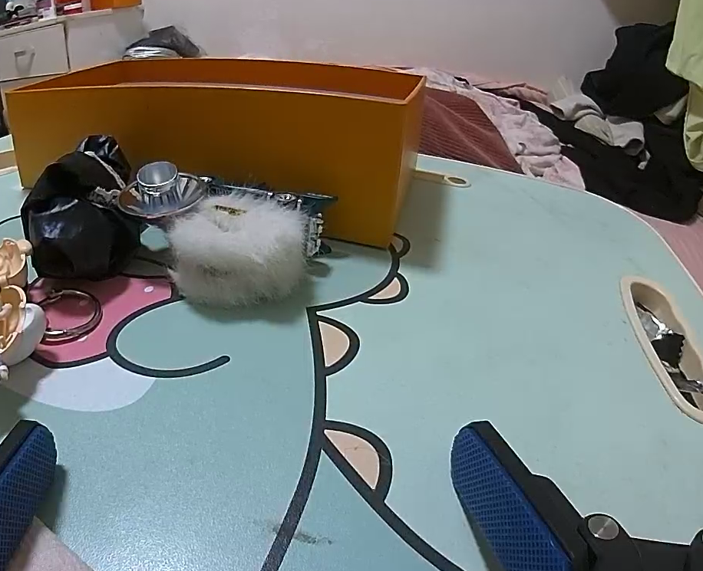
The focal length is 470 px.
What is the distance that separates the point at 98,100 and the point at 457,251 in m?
0.195

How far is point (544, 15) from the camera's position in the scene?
1191 millimetres

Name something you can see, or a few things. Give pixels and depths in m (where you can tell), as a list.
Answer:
- mint-green lap table [484,331]: 0.173 m
- silver metal cup [166,185]: 0.166 m
- black lace-trimmed cloth [81,220]
- orange open box [223,124]: 0.198 m

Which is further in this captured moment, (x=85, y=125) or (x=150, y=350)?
(x=85, y=125)

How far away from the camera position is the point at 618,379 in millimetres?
157

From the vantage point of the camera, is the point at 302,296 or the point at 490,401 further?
the point at 302,296

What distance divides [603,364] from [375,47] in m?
1.433

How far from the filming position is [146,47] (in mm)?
1355

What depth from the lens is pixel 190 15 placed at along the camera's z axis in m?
1.393

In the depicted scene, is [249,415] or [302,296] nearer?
[249,415]

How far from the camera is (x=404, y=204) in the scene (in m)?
0.269

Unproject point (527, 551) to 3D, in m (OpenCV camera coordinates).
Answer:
(0.036, 0.049, 0.075)

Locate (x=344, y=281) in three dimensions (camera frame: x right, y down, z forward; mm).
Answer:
(-3, -2, 191)

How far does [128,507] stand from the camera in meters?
0.094

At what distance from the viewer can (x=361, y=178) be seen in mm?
201

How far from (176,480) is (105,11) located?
64.59 inches

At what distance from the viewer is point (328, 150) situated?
197 millimetres

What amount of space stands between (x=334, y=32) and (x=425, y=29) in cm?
29.3
